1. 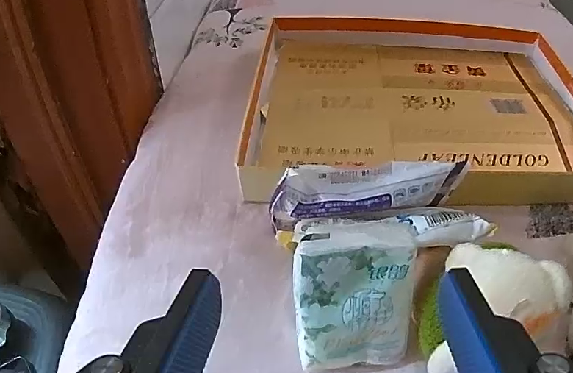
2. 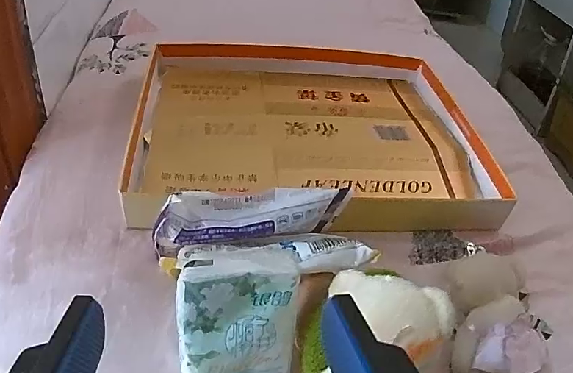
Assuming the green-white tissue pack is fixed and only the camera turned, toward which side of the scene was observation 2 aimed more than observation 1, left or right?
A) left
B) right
B
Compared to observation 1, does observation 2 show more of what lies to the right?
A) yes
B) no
A
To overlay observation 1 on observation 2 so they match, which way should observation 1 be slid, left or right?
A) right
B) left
B
